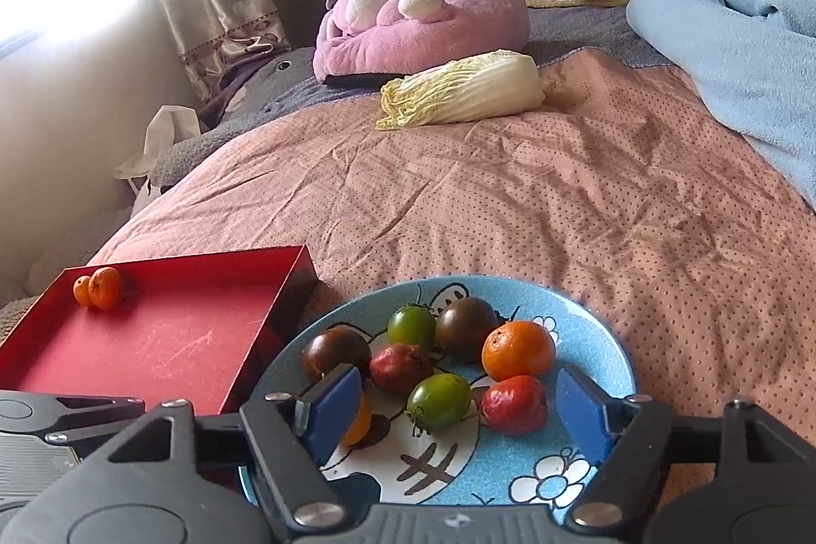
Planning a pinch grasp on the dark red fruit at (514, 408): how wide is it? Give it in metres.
0.031m.
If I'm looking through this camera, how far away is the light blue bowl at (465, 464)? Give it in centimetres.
21.7cm.
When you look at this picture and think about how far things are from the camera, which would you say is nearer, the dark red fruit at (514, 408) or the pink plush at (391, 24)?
The dark red fruit.
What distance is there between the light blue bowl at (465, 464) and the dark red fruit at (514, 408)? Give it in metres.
0.038m.
